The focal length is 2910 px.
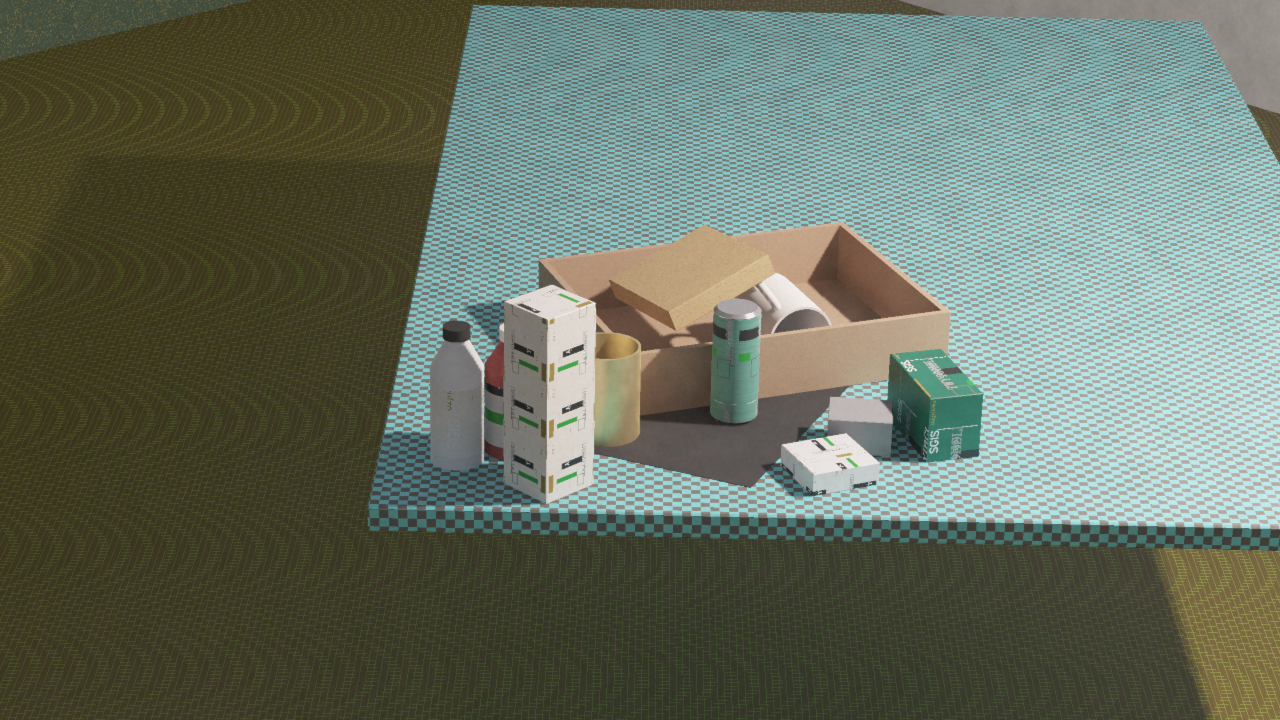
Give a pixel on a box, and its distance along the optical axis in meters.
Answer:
(863, 422), 3.172 meters

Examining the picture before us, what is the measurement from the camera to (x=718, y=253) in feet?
11.118

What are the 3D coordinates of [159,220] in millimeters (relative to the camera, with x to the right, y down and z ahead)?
(-923, -268, 5597)

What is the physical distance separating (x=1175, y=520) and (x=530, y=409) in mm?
687

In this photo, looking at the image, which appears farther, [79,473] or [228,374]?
[228,374]

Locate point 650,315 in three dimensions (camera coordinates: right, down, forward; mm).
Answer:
(12, -51, 3365)

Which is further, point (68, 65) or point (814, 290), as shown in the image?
point (68, 65)

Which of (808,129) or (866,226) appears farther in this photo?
(808,129)

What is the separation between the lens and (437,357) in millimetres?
3103

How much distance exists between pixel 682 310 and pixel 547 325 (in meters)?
0.357

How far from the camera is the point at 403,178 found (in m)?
5.832

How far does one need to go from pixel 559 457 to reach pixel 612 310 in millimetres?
505

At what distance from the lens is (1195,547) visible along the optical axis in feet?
10.046

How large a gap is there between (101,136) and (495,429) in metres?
3.078

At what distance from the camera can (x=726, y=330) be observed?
3.202 m

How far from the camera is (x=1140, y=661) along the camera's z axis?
4123 millimetres

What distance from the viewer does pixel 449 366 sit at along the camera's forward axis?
3.092 metres

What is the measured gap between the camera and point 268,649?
4.105 meters
